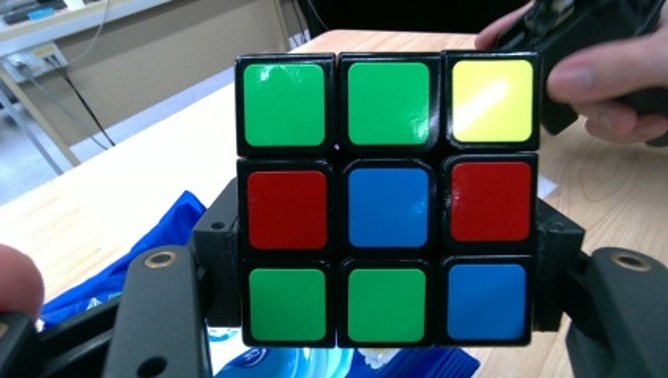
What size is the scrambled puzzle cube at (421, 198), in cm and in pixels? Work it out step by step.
Real size ≈ 5.8 cm
Edges: (238, 198), (534, 198)
Size in pixels = 534 - 238 = 296 px
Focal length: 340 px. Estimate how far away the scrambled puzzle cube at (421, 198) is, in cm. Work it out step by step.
Depth = focal length * real size / size in pixels = 340 * 5.8 / 296 = 6.7 cm
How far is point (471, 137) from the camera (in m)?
0.066
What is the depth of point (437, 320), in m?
0.069
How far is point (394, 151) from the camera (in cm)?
6.7
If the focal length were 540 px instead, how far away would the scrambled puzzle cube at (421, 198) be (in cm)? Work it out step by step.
Depth = focal length * real size / size in pixels = 540 * 5.8 / 296 = 10.6 cm
